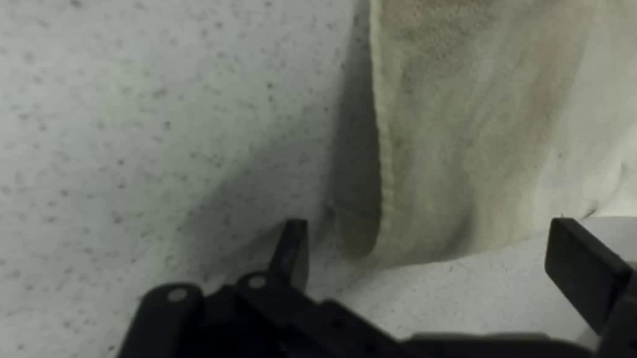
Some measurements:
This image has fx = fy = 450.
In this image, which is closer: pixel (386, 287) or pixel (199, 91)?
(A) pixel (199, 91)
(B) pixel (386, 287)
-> (A)
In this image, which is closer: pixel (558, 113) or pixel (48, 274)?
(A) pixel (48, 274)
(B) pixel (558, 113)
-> (A)
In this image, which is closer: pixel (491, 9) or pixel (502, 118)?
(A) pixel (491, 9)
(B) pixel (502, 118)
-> (A)
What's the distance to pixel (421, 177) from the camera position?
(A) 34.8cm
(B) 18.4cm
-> (B)
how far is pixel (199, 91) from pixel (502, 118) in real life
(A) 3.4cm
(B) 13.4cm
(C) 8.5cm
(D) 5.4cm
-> (B)
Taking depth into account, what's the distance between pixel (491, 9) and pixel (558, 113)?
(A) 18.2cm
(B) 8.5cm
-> (B)
